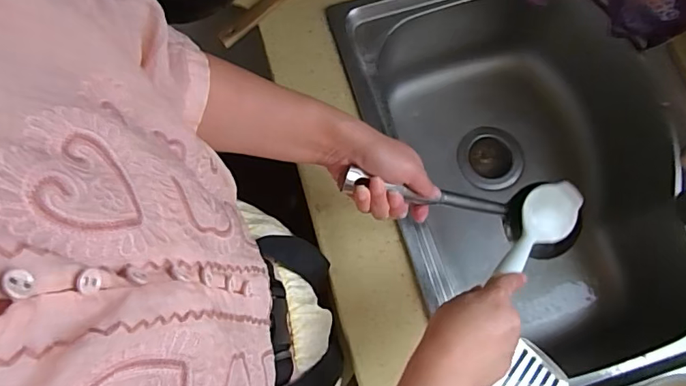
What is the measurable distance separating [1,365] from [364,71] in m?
0.562

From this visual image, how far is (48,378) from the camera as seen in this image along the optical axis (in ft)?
0.546

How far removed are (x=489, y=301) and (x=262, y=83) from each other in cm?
26.9

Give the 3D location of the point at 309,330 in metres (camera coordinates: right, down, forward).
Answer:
(-0.031, 0.128, 0.458)

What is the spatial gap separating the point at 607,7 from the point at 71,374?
2.423ft

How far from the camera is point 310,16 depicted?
0.664m

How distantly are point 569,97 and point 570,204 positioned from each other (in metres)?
0.308

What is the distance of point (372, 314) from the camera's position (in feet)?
1.874

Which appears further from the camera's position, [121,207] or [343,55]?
[343,55]

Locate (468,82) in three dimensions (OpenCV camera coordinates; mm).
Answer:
(211, -186, 813)

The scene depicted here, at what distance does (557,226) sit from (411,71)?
0.363m

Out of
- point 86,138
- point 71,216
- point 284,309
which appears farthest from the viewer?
point 284,309

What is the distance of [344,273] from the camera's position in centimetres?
58.3

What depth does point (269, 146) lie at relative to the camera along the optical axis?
1.423ft

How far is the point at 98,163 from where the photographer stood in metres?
0.224

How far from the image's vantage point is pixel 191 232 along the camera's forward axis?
0.857 ft

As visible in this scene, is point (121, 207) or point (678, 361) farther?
point (678, 361)

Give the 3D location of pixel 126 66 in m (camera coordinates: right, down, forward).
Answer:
(-0.117, -0.069, 0.266)

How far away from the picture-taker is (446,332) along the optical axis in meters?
0.390

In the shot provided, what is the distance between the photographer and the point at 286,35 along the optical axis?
0.662 meters

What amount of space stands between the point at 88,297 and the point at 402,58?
657 millimetres

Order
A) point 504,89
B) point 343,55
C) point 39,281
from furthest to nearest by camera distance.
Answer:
point 504,89 > point 343,55 > point 39,281
